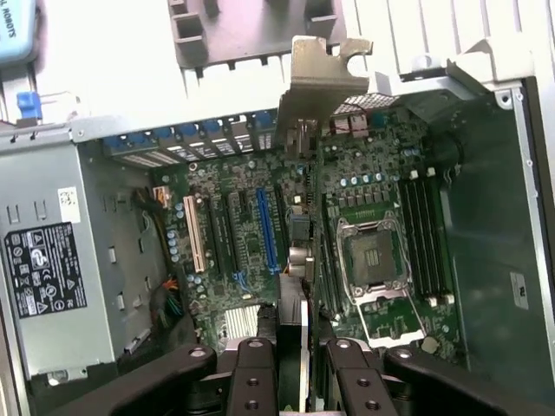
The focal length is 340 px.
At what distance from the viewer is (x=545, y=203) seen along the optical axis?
0.822 ft

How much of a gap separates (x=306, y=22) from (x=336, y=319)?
1.154 feet

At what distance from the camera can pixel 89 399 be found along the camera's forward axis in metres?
0.08

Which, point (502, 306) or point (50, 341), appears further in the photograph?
point (502, 306)

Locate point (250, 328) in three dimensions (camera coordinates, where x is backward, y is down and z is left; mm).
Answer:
(-393, 135, 31)

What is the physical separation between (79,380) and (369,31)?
464 mm

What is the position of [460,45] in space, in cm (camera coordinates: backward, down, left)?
(-41.8, -20.7, -22.7)

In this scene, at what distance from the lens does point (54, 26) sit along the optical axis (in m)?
0.41

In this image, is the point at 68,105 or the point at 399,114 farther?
the point at 399,114

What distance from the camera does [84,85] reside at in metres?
0.41

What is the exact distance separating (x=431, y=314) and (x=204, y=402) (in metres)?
0.37

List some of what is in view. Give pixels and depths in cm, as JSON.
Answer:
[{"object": "gpu", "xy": [321, 73], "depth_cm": 10.5}]

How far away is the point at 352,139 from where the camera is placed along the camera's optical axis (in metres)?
0.40

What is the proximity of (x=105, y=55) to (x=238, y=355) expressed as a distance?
0.43 meters

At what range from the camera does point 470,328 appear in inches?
15.07

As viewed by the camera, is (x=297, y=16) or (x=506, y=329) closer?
(x=506, y=329)

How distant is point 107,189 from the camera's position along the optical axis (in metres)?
0.28

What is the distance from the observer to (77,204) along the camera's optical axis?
247 millimetres
